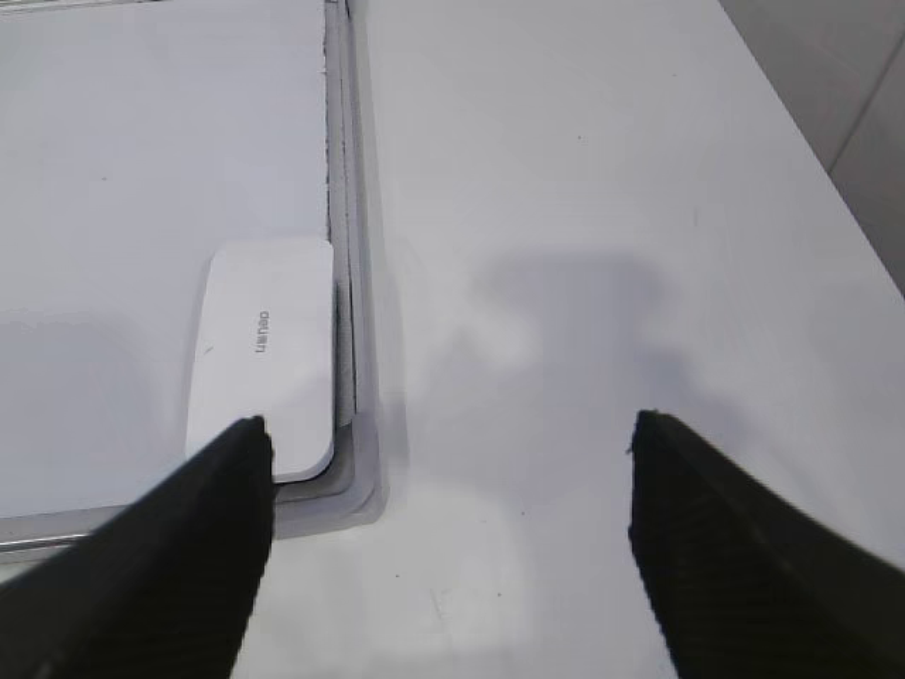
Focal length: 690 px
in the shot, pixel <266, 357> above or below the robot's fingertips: Above.
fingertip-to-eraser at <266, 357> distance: 18.9 cm.
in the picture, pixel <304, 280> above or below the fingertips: Above.
